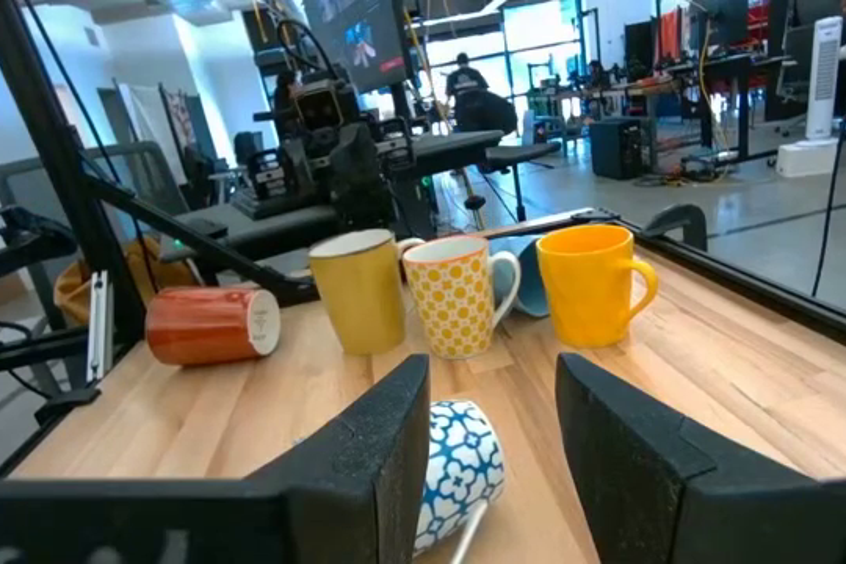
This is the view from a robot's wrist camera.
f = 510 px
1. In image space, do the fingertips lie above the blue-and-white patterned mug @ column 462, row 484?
yes
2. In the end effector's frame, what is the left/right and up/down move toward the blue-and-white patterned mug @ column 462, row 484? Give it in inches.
left: 0.2 in, down: 5.6 in
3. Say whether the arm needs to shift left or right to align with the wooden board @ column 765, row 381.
right
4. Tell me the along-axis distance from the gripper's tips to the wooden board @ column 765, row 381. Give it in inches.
about 9.5 in
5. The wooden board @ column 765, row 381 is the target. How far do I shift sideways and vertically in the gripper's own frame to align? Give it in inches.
right: 9.0 in, down: 5.8 in
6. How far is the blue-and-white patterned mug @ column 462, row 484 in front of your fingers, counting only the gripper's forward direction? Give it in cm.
about 12.3 cm
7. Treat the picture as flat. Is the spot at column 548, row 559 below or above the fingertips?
below
